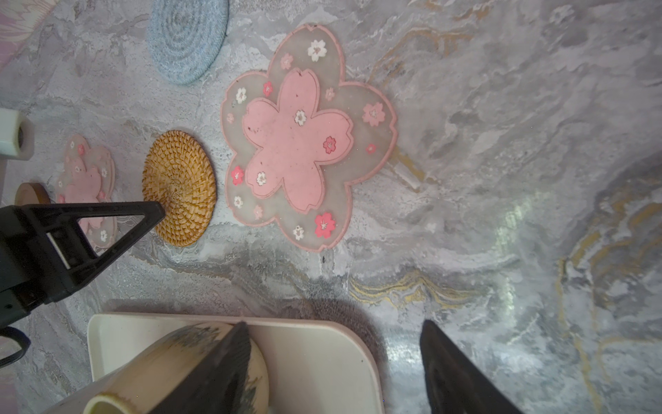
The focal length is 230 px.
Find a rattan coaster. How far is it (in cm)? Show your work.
Pixel: (178, 173)
Opposite edges: (160, 136), (198, 238)
Size in the image = sqrt((198 - 160)^2 + (238 - 136)^2) = 109 px
Physical size ≈ 10.8 cm
Distance = focal length * physical size / size in the image = 230 * 10.8 / 109 = 22.8 cm
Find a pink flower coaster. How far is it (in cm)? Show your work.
Pixel: (309, 127)
Opposite edges: (249, 225), (344, 61)
Size in the image = sqrt((344 - 249)^2 + (225 - 61)^2) = 190 px
Physical size ≈ 14.2 cm
Distance = focal length * physical size / size in the image = 230 * 14.2 / 190 = 17.2 cm
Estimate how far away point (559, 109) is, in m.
0.119
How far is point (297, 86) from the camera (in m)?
0.176
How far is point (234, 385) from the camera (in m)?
0.082
